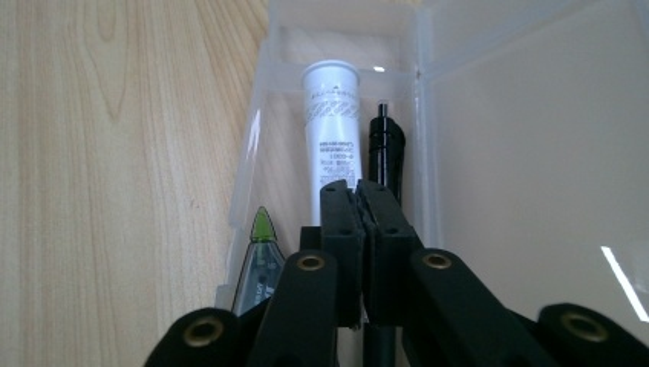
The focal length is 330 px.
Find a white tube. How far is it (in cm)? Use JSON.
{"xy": [329, 80], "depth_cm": 13.4}
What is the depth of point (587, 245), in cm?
14.1
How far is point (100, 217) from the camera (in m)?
0.139
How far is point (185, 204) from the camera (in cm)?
14.2
